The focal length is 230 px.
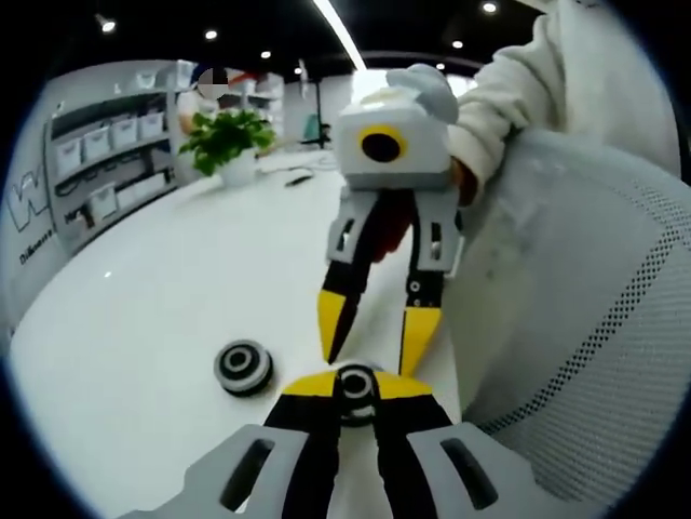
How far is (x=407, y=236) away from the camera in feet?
1.070

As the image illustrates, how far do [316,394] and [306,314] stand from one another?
0.395 ft

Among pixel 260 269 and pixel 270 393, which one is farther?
pixel 260 269

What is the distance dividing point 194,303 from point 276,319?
0.109 meters

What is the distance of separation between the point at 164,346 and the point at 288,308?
137 millimetres

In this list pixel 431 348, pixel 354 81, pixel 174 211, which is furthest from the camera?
pixel 354 81

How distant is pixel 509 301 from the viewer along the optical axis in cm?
17.4

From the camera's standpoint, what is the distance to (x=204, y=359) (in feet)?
0.502

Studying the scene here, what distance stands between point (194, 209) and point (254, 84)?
3529 millimetres

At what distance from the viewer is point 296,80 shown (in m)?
3.704

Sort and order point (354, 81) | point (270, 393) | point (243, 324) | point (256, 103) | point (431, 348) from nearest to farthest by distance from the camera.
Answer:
point (270, 393), point (431, 348), point (243, 324), point (256, 103), point (354, 81)

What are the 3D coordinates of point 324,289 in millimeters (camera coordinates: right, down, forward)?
(-20, 17, 167)

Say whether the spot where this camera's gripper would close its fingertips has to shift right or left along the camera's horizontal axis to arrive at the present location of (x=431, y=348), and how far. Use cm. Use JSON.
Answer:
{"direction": "right", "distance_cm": 5.8}

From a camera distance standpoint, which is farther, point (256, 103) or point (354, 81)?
point (354, 81)

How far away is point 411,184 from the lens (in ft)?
0.502

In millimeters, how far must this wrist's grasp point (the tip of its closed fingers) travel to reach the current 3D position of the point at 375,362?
46

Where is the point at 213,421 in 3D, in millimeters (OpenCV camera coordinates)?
(-95, 106, 109)

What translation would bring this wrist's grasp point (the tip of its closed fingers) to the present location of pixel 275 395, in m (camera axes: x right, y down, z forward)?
(-0.056, 0.030, 0.019)

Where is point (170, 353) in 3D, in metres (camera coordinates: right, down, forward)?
(-0.169, 0.080, 0.152)

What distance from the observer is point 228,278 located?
251 millimetres

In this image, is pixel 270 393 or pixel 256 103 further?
pixel 256 103

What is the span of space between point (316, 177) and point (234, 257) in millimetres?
492

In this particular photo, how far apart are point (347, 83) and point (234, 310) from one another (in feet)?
17.628

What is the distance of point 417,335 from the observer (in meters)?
0.135

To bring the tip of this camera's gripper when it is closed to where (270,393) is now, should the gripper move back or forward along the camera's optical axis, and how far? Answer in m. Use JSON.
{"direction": "forward", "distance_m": 0.020}

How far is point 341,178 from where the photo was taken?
2.201ft

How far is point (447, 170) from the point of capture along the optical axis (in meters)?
0.133
